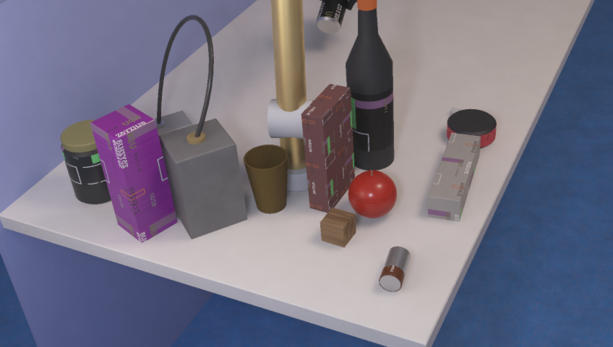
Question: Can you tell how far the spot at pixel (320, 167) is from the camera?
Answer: ~1.24 m.

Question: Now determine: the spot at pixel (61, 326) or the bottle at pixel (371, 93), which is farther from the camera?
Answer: The spot at pixel (61, 326).

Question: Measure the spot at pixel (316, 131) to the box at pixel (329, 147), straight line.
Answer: ~0.04 m.

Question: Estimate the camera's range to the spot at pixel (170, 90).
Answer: ~1.66 m.

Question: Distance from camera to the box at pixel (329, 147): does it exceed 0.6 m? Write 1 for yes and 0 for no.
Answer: 1

